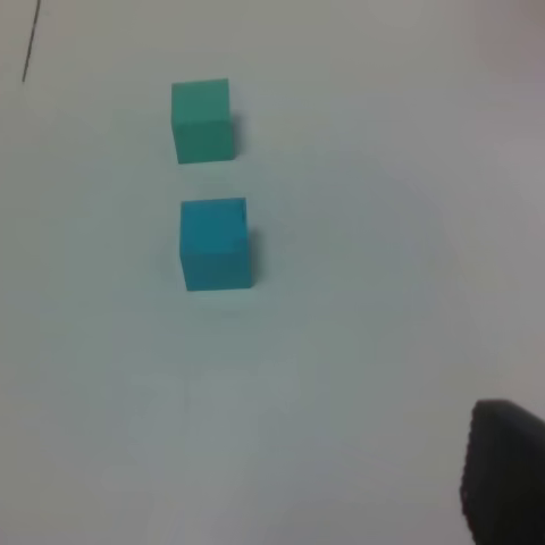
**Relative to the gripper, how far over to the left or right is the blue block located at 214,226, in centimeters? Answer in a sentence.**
The TCP must translate sideways to align with the blue block located at 214,226, by 2.0 cm right.

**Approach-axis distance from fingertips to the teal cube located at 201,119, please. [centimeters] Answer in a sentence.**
Along the tool axis, the teal cube located at 201,119 sits beyond the tool tip by 34.1 cm.

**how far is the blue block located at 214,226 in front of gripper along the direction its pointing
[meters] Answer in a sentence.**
The gripper's remaining advance to be level with the blue block located at 214,226 is 0.263 m.

